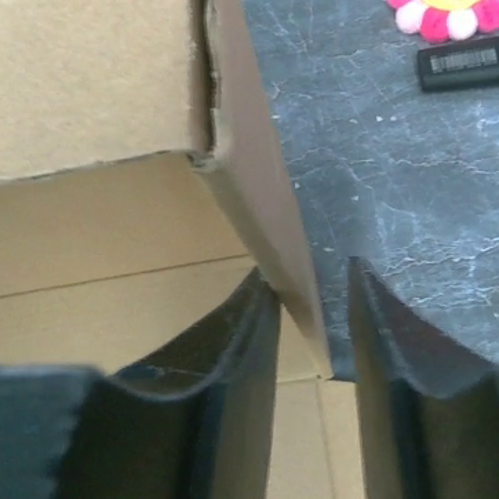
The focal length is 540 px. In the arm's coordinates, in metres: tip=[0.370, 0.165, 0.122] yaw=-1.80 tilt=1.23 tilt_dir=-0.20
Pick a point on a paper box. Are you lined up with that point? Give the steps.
Paper box: pixel (19, 152)
Spot straight below the gripper: (339, 321)
Offset right in the image ≈ -0.041 m
Offset up in the image ≈ 0.005 m
Image right, in the arm's axes = (cos(yaw), sin(yaw)) = (cos(-1.80), sin(-1.80)) = (-0.227, -0.974)
Image up, in the arm's axes = (-sin(yaw), cos(yaw)) = (0.974, -0.227)
Move = offset right * image right + offset up * image up = -0.041 * (-0.227, -0.974) + 0.005 * (0.974, -0.227) = (0.014, 0.039) m
Goal = tip + move = (0.370, 0.165) + (0.014, 0.039) = (0.384, 0.204) m
Length of the move = sqrt(0.014^2 + 0.039^2) = 0.041 m
Lined up (within 0.02 m)? 0.041 >= 0.02, so no
